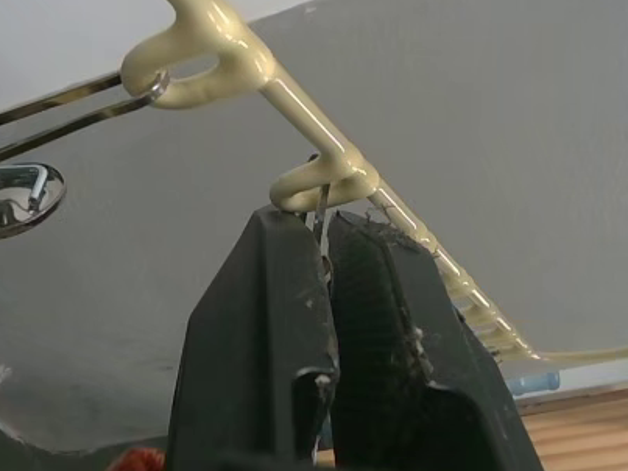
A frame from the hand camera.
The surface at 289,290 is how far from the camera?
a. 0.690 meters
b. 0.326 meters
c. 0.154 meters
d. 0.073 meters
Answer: d. 0.073 meters
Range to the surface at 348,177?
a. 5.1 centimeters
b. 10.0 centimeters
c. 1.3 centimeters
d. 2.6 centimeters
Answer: b. 10.0 centimeters
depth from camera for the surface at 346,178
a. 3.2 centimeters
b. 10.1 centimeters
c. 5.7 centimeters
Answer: b. 10.1 centimeters
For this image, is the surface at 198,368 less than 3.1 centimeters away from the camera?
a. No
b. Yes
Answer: a. No
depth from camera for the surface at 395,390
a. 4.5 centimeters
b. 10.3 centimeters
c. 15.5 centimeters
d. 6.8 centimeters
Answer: d. 6.8 centimeters
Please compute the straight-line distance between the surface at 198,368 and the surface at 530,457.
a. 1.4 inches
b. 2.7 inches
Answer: a. 1.4 inches
